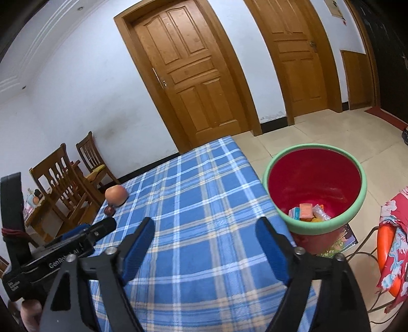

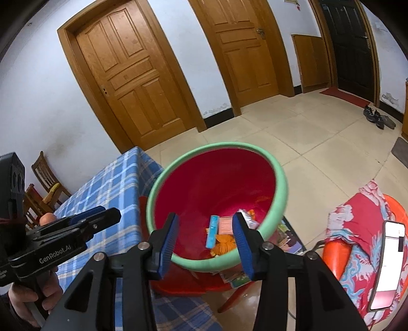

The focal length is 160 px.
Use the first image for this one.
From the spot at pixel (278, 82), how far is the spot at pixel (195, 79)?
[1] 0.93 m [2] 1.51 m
1
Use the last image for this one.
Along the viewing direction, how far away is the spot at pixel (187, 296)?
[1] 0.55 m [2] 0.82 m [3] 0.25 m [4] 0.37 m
3
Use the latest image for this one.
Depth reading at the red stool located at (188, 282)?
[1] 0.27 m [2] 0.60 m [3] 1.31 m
1
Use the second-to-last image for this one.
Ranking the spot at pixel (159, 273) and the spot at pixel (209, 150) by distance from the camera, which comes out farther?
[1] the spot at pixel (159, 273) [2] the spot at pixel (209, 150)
2
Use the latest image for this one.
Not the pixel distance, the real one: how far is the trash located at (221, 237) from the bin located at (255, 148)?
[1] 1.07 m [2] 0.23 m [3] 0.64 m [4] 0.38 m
2
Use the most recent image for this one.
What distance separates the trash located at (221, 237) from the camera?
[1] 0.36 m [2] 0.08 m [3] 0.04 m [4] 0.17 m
1
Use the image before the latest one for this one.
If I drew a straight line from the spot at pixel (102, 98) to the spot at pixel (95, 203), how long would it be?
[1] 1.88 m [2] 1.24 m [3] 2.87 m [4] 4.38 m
2
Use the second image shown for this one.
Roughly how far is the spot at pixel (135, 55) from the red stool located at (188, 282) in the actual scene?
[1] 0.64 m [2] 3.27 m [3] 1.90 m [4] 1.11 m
3
